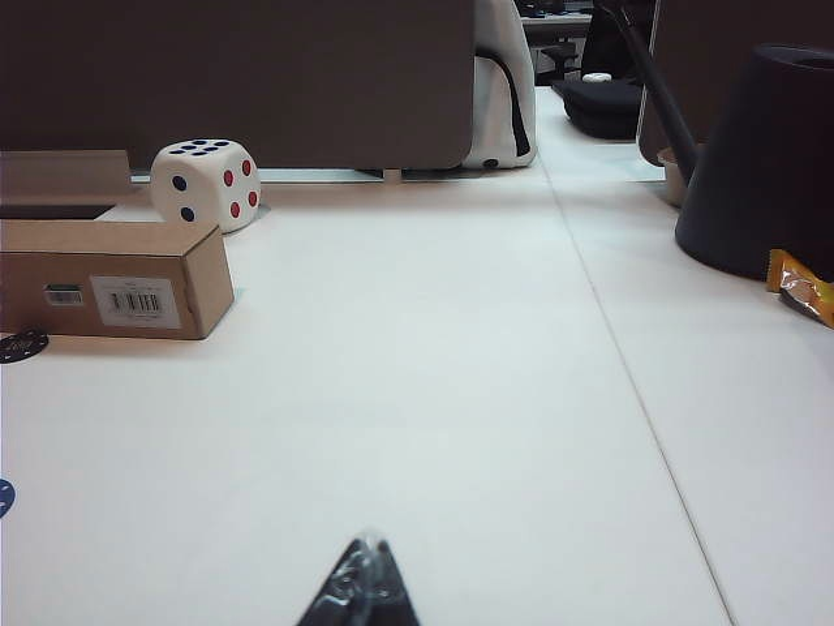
**Q: lateral offset of the rectangular box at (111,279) from the end effector's fingertips.
(A) left by 22cm
(B) right by 22cm**
A

**How far forward is the rectangular box, measured from the fingertips along where the gripper points?
(A) 30cm
(B) 127cm
(C) 79cm
(D) 49cm**
A

